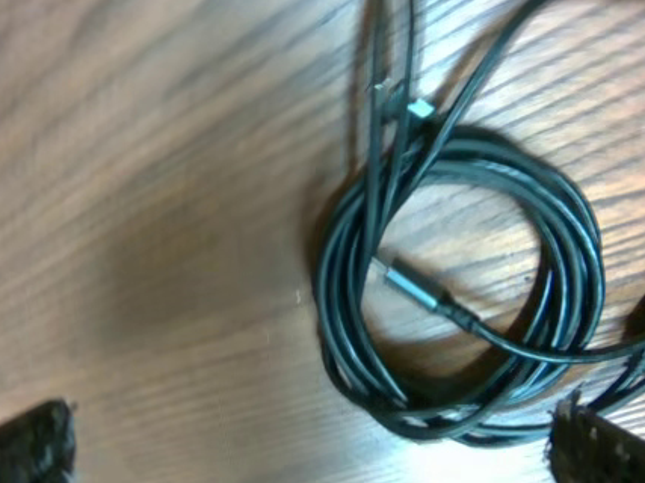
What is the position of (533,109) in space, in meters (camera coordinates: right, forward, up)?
(0.072, 0.169, 0.045)

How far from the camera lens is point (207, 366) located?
0.634ft

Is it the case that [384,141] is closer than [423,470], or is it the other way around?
[384,141]

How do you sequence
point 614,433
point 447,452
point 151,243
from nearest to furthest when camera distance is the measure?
point 614,433
point 151,243
point 447,452

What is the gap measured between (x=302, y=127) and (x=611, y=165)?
0.109 meters

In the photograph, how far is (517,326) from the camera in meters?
0.188

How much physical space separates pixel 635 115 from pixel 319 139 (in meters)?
0.108

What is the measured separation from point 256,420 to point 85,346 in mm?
74

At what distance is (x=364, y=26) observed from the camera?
0.536ft

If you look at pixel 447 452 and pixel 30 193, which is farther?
pixel 447 452

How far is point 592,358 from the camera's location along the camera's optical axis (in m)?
0.180

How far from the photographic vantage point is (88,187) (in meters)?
0.177

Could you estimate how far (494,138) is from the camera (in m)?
0.171

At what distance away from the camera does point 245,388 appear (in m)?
0.195

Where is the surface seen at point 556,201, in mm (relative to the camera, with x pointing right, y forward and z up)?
(81, 171, 14)

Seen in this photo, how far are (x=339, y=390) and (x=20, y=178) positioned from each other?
143mm

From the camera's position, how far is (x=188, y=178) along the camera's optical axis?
6.92 inches

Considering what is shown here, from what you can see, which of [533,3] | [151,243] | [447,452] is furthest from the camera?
[447,452]

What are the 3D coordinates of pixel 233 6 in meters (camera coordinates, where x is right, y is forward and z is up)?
(-0.029, 0.162, 0.077)

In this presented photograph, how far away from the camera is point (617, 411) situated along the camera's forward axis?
197 mm

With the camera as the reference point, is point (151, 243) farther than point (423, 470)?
No

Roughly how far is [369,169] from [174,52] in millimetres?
77

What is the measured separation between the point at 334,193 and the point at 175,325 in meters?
0.080
